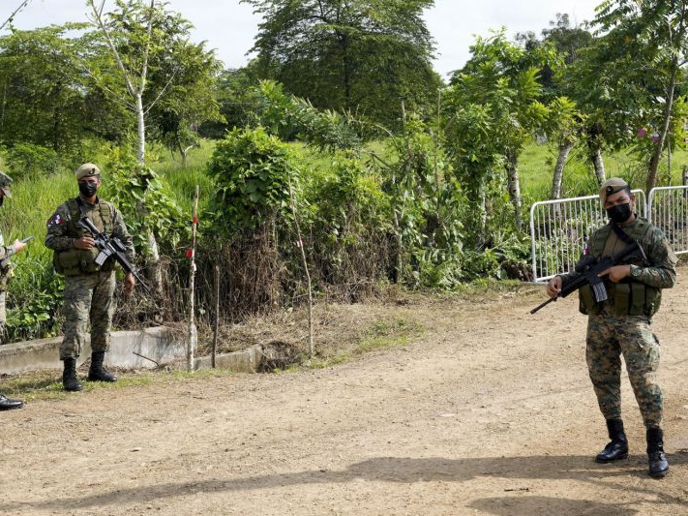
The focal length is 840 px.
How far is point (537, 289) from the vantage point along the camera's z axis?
40.4 feet

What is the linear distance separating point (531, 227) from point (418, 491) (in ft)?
24.4

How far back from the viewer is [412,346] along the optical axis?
9436 mm

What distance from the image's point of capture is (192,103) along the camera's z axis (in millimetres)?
19991

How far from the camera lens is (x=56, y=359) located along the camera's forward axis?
27.4 feet

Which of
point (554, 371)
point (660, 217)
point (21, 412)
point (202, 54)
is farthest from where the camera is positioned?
point (202, 54)

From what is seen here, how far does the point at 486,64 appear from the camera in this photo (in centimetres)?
1389

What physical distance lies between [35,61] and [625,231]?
17738 millimetres

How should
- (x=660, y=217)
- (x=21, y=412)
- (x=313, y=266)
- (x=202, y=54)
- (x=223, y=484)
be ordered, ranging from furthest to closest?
1. (x=202, y=54)
2. (x=660, y=217)
3. (x=313, y=266)
4. (x=21, y=412)
5. (x=223, y=484)

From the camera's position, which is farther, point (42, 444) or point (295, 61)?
point (295, 61)

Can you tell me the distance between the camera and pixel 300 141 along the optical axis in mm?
12952

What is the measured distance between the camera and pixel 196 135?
23.8 m

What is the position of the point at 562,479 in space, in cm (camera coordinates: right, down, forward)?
(136, 138, 530)

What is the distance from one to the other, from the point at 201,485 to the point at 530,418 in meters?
2.71

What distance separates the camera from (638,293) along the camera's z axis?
5346 mm

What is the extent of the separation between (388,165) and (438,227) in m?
1.21

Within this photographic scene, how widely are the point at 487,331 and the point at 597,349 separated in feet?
14.3

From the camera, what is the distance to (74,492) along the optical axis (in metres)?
5.16

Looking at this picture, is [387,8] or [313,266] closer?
[313,266]

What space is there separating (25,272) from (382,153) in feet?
21.6

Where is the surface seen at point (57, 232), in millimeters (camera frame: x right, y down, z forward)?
(-2551, -224, 7422)

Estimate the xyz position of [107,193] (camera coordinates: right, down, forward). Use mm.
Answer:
(-2678, -736, 9471)
